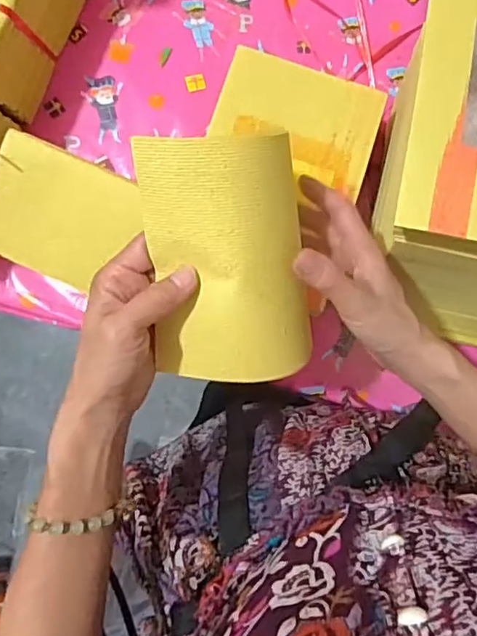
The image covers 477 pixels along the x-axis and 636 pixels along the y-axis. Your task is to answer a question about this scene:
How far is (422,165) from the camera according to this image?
39.1 centimetres

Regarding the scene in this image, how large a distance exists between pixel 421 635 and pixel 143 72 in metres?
0.598

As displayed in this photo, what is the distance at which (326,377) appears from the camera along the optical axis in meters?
0.637

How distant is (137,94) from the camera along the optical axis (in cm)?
64.0

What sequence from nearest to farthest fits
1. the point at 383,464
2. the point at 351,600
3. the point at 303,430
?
the point at 351,600
the point at 383,464
the point at 303,430

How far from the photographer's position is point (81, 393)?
353 mm

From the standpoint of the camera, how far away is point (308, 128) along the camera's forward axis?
0.553 metres

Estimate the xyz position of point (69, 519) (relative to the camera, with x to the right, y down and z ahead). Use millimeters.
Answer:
(-99, 118, 364)

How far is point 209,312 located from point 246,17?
442 millimetres

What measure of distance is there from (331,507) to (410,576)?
0.216 feet

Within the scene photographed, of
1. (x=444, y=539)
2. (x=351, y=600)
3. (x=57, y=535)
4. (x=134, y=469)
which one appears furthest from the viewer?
(x=134, y=469)

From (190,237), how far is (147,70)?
0.384 m

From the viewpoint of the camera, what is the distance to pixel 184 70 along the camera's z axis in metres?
0.638

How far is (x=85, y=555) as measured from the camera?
0.366 m

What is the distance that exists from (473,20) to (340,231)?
0.185 m

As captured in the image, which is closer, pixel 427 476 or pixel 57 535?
pixel 57 535

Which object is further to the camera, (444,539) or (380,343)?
(380,343)

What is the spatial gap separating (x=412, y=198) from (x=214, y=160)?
6.10 inches

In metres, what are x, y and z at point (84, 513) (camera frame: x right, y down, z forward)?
(-0.091, 0.117, 0.369)

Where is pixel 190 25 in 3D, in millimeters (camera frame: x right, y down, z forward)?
(-53, -339, 641)

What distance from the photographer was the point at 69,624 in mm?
361

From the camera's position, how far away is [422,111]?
39.1 centimetres

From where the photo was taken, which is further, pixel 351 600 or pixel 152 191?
pixel 152 191
